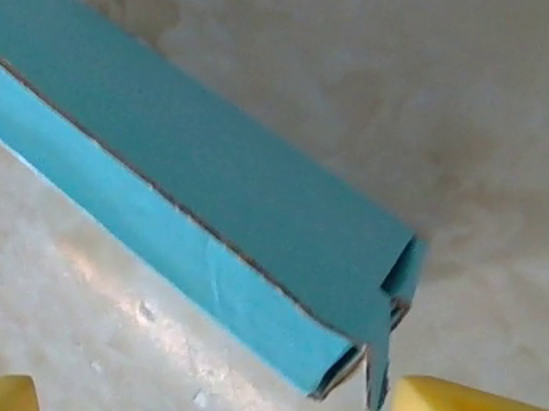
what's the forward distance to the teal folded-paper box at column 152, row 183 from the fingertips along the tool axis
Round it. About 6 cm
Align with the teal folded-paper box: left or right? Left
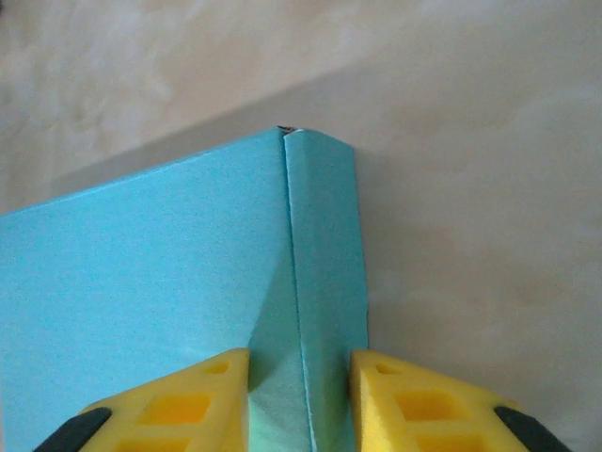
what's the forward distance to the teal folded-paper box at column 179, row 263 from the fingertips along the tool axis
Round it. About 2 cm
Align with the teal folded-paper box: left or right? Left
